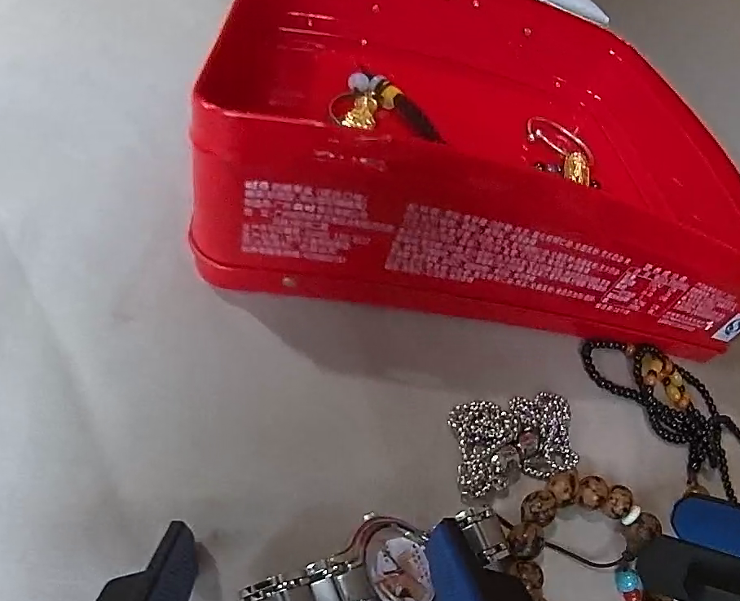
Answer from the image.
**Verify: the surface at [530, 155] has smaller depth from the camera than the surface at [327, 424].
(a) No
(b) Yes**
(a)

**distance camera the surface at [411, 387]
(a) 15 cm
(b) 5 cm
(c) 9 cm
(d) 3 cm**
(a)

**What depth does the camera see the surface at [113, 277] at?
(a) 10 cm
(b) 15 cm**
(b)

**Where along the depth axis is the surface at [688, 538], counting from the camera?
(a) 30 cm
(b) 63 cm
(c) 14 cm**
(c)

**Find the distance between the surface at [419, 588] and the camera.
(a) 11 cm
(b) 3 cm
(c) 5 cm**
(a)

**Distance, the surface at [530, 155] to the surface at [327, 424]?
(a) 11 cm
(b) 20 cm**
(b)

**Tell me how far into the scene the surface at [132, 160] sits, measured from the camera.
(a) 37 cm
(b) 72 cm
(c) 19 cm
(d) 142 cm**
(c)

